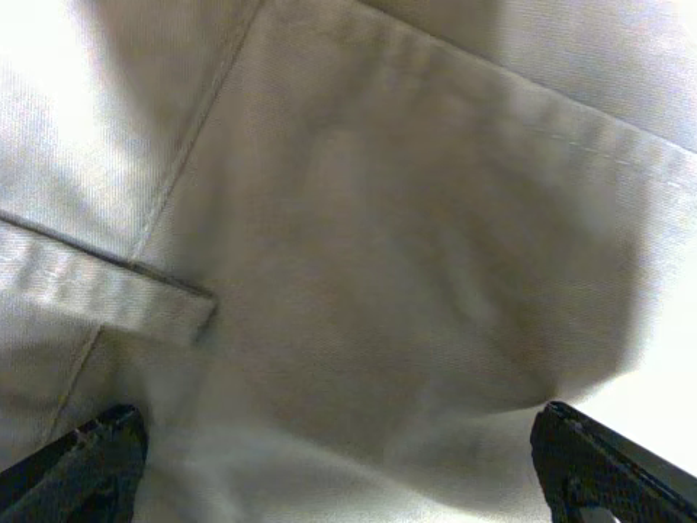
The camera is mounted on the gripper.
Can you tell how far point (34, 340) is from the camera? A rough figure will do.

3 inches.

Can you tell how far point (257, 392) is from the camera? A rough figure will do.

4 inches.

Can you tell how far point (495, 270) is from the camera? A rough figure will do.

4 inches.

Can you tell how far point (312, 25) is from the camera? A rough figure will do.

4 inches.

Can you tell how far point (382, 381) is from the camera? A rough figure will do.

4 inches.

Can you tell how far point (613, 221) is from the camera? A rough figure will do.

4 inches.

